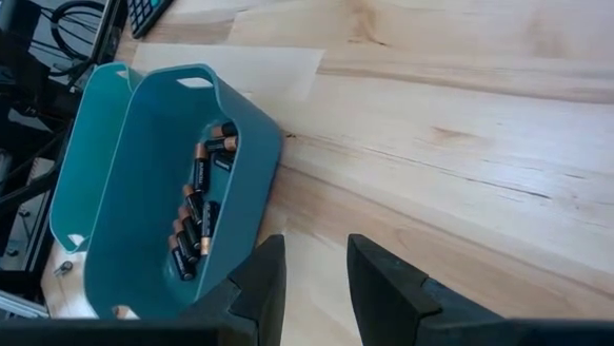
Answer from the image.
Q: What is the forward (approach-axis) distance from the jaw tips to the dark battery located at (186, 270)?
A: ~17cm
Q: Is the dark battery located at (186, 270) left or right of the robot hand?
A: left
